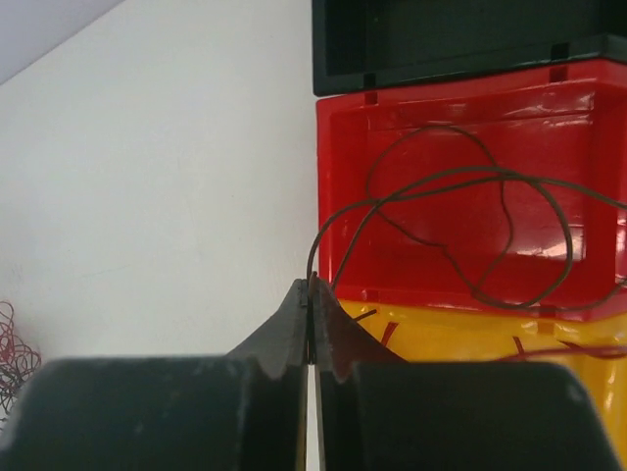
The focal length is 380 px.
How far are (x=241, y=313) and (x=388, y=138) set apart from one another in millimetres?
206

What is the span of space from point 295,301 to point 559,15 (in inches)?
9.57

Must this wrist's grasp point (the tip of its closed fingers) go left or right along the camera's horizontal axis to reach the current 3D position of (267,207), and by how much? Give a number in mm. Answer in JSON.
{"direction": "left", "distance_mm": 40}

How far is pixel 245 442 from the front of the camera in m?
0.034

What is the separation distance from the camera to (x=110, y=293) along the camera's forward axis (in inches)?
17.13

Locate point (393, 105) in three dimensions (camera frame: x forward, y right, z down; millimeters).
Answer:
(205, 42, -73)

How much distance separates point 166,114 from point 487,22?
284 millimetres

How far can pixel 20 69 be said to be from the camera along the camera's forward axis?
44.9 centimetres

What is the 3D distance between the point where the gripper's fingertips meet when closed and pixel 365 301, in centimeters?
8.5

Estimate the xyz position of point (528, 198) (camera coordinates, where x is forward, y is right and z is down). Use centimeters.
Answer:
(24.7, 13.9, -2.7)

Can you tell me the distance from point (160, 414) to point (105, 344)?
19.46 inches

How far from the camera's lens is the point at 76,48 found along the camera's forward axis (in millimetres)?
406

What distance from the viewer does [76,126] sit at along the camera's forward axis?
16.59 inches

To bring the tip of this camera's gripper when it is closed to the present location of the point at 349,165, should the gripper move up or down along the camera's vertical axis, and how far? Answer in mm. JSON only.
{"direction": "up", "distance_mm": 67}

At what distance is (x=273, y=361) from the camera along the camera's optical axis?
2.87 inches

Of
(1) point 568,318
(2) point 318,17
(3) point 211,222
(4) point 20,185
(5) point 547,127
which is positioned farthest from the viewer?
(4) point 20,185

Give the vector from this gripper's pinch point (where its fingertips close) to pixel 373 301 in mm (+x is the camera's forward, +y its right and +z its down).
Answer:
(75, 36, 18)

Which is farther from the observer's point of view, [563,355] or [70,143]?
[70,143]

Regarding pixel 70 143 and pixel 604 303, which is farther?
pixel 70 143

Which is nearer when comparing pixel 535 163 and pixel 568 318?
pixel 568 318

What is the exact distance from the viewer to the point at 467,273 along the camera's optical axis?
0.261 meters

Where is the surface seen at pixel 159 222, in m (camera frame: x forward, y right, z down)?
(0.389, -0.159, -0.019)

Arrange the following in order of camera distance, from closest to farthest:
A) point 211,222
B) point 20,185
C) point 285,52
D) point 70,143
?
1. point 285,52
2. point 211,222
3. point 70,143
4. point 20,185

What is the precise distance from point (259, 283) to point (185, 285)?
0.089 meters

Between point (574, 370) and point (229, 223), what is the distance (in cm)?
28.5

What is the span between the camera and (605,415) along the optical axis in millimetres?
215

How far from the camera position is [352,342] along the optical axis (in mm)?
85
